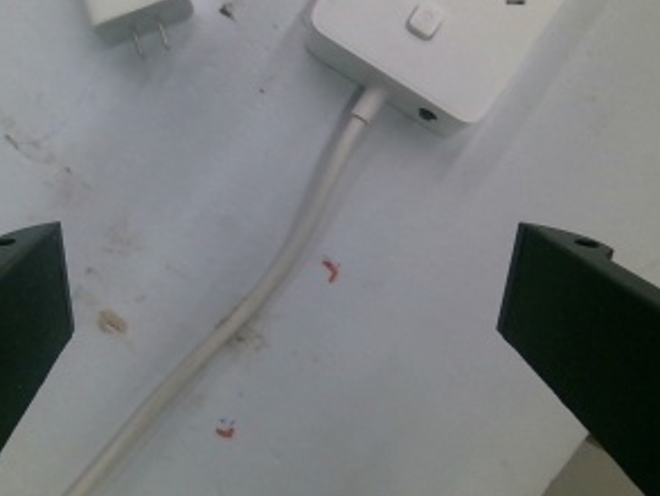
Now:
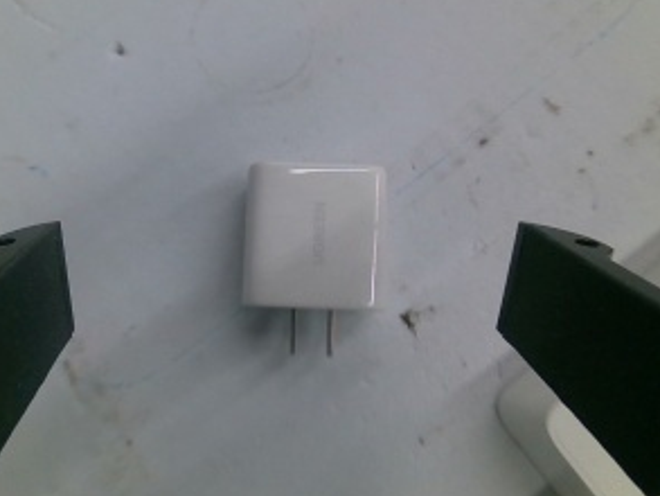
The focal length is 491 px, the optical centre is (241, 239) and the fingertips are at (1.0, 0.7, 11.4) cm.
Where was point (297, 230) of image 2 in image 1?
out of view
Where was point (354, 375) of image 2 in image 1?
[200, 64]
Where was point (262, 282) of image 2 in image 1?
out of view
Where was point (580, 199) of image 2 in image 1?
out of view
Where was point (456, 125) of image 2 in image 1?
out of view
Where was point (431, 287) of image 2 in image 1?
out of view
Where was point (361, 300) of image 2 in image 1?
out of view
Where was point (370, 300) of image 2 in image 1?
out of view
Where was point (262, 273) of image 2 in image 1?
out of view
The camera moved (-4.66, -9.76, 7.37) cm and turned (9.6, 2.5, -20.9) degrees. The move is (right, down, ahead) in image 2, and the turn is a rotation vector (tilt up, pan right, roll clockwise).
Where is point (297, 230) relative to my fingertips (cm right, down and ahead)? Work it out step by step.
Same point in image 1: out of view, so can't triangulate
Estimated depth ≈ 15.9 cm
Right of the camera = (x - centre x) · depth / focal length = (297 - 241) · 15.9 / 491 = 1.8 cm
Down from the camera = (y - centre y) · depth / focal length = (230 - 239) · 15.9 / 491 = -0.3 cm
From the fingertips = (right, down, depth) - fingertips = (1.8, -0.3, 15.9) - (1.0, 0.7, 11.4) = (0.8, -1.0, 4.5) cm
Between the fingers? no
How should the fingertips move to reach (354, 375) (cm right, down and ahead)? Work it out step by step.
Same point in image 1: (200, 64)
Lens distortion: small
With the camera's turn undone = (200, 64) rotated by (-9.6, -2.5, 20.9) degrees = (229, 144)
Parallax in y = 144 - 375 = -231 px
Pixels from centre = 144 - 239 = -95 px
Depth = (focal length · move down - pixels from centre · move ahead) / parallax = (491 · (-9.76) - (-95) · 7.37) / (-231) = (-4792.16 - (-700.15)) / (-231) = -4092.01 / (-231) = 17.7 cm
Right of the camera = (x - centre x) · depth / focal length = (354 - 241) · 17.7 / 491 = 4.1 cm
Down from the camera = (y - centre y) · depth / focal length = (375 - 239) · 17.7 / 491 = 4.9 cm
From the fingertips = (right, down, depth) - fingertips = (4.1, 4.9, 17.7) - (1.0, 0.7, 11.4) = (3.1, 4.2, 6.3) cm
Between the fingers? no
